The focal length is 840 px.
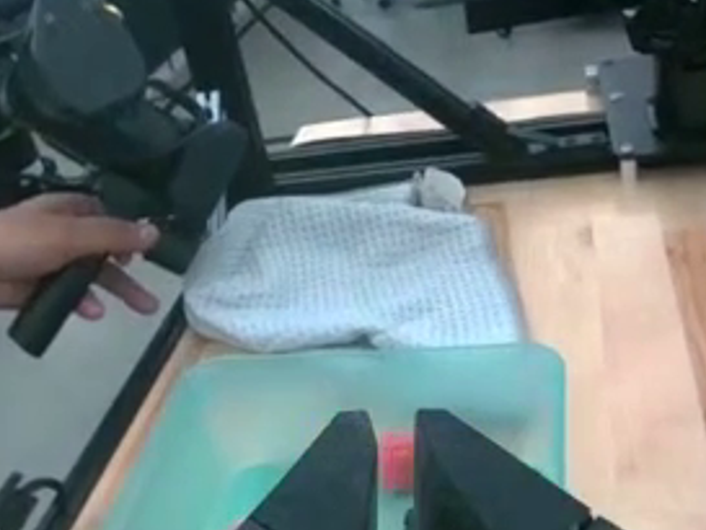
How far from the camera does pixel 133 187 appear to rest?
44.1 centimetres

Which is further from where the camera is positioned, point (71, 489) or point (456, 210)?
point (456, 210)

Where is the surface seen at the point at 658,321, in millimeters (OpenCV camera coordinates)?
(177, 34, 496)

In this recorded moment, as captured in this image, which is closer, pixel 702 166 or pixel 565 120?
pixel 702 166

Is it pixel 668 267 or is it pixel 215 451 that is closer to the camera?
pixel 215 451

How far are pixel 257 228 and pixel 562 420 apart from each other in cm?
31.0

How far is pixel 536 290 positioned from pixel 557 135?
0.208 meters

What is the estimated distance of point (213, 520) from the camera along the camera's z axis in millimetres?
423

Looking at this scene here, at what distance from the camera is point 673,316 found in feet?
1.625

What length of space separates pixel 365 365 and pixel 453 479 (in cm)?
33.6

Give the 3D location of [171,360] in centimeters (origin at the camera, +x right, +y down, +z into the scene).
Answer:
(-12.1, 6.4, 55.3)

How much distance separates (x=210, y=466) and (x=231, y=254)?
200 millimetres

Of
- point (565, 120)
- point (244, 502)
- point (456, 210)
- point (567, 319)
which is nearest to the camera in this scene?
point (244, 502)

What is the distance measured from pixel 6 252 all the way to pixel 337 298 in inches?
8.29

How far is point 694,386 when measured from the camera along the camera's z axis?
0.443 metres

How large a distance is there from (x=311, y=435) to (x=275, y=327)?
102 millimetres

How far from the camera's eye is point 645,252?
561 mm

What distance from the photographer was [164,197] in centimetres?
44.8

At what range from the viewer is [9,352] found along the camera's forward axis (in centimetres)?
225.9

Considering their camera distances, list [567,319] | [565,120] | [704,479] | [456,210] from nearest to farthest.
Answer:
[704,479] → [567,319] → [456,210] → [565,120]

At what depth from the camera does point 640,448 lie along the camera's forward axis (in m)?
0.412

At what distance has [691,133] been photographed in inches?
25.31

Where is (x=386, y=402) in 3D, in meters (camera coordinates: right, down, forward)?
(0.016, 0.070, 0.427)
